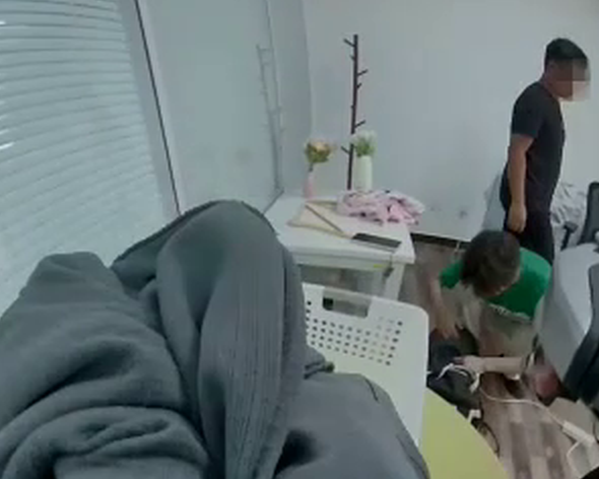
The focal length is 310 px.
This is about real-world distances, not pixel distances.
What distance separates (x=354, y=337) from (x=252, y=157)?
3.332 feet

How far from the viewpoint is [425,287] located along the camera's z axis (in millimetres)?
2422

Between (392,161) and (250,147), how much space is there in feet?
6.028

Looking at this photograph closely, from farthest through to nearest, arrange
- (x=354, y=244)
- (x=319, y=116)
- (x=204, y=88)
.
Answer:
1. (x=319, y=116)
2. (x=354, y=244)
3. (x=204, y=88)

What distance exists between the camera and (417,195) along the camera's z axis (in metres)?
2.941

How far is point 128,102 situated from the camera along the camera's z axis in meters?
0.612

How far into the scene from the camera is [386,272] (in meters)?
1.127

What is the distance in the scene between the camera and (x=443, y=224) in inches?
118.27

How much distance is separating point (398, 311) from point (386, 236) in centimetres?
72.2

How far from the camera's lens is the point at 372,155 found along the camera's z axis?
158.7cm

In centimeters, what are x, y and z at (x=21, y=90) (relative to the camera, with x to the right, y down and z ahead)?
(-39.0, -27.2, 35.8)

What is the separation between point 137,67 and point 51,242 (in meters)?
0.447

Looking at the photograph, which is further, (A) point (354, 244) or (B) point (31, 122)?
(A) point (354, 244)

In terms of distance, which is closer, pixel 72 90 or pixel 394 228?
pixel 72 90

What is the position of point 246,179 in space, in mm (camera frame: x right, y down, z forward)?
(-207, -250, 1306)

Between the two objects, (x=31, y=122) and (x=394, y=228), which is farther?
(x=394, y=228)

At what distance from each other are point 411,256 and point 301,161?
145.7cm

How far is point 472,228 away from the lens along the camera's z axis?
9.747 feet

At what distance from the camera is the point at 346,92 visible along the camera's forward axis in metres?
2.693

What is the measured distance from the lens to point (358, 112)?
274.1 centimetres

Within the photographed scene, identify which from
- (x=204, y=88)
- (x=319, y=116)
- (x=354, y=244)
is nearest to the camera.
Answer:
(x=204, y=88)

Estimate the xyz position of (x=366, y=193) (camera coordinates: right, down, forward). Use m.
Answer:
(0.283, -0.196, 1.408)

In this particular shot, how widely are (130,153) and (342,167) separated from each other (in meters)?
2.409
